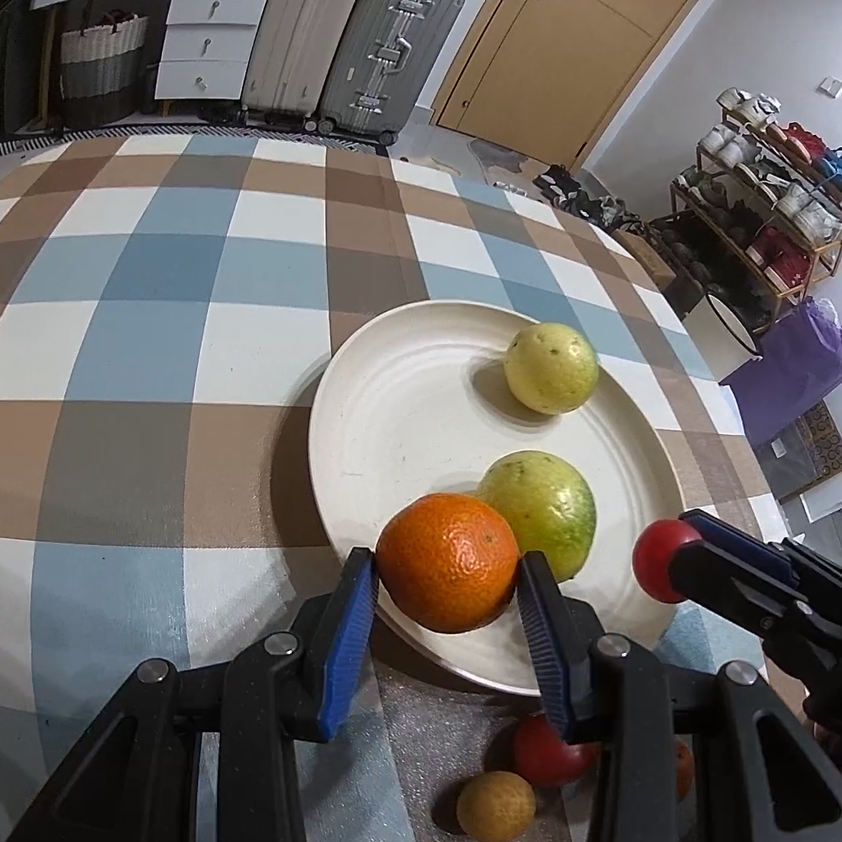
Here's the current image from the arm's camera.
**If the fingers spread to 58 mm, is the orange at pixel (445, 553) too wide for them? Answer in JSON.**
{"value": false}

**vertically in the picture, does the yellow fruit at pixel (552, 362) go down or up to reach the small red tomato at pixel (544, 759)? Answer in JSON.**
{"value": "down"}

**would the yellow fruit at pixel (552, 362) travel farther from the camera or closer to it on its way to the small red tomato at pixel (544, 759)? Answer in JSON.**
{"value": "closer"}

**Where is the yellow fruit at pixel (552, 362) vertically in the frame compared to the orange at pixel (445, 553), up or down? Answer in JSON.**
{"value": "up"}

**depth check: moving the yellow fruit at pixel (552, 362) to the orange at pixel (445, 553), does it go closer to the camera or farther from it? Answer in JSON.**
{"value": "closer"}

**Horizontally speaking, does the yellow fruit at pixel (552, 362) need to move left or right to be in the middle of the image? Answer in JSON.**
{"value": "left"}

